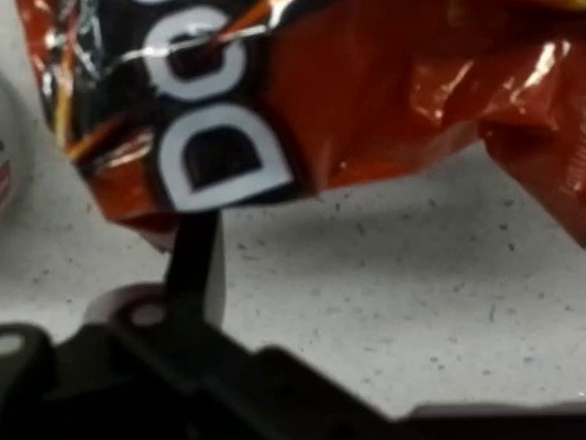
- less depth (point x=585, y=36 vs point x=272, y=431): Point x=272, y=431
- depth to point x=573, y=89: 13cm
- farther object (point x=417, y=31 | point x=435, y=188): Point x=435, y=188
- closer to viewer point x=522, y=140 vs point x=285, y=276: Point x=522, y=140
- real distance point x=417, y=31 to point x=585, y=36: 3cm
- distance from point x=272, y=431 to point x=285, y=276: 14cm
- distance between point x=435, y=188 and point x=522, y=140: 7cm
